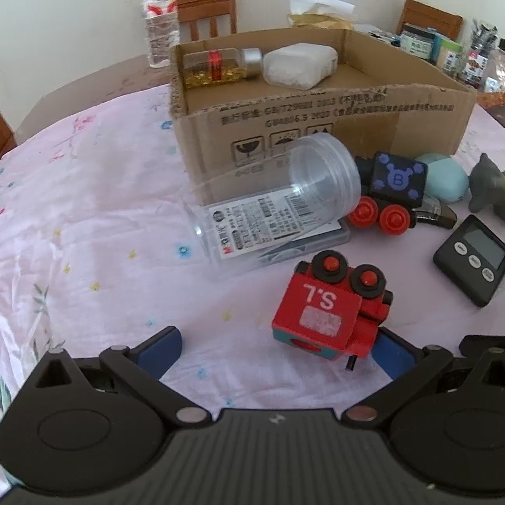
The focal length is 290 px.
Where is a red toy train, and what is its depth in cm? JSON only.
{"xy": [333, 307], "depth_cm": 13.0}
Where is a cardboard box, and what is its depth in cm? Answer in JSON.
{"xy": [384, 99], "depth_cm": 16.5}
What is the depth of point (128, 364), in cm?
7.9
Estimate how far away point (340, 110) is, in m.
0.164
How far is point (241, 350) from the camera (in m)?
0.146
